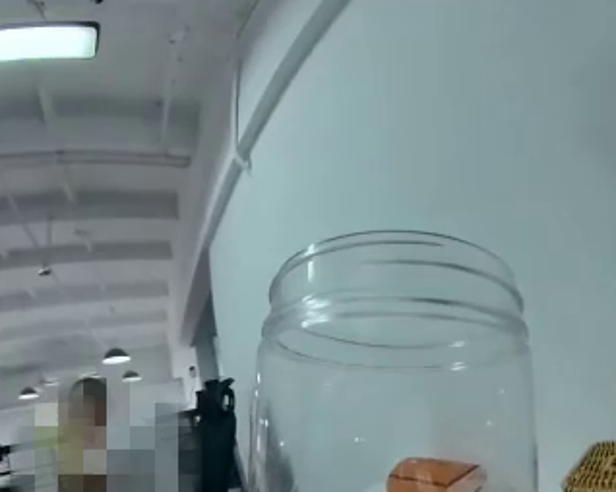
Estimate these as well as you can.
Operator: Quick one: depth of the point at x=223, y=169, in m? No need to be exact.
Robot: approx. 1.67 m
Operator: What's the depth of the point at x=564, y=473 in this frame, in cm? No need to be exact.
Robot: approx. 19 cm
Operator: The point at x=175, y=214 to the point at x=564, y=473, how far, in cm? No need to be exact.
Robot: approx. 438 cm
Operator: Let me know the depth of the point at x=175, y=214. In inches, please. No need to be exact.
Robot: approx. 158 in
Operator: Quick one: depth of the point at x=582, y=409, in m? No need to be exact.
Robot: approx. 0.21 m
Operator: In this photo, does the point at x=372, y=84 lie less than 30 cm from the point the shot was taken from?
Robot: no
